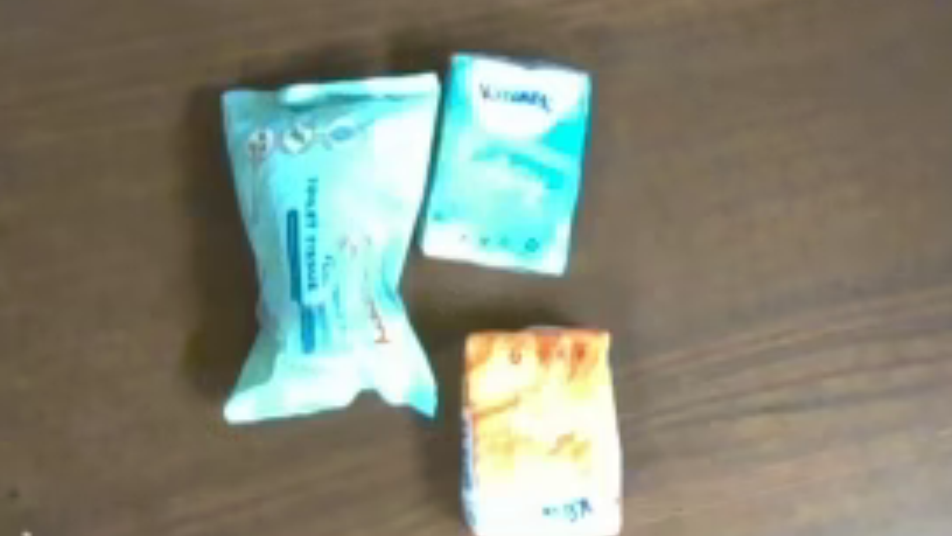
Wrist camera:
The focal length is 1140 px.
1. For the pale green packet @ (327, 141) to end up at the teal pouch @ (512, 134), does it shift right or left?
right
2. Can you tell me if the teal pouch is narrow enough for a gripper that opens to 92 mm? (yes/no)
yes
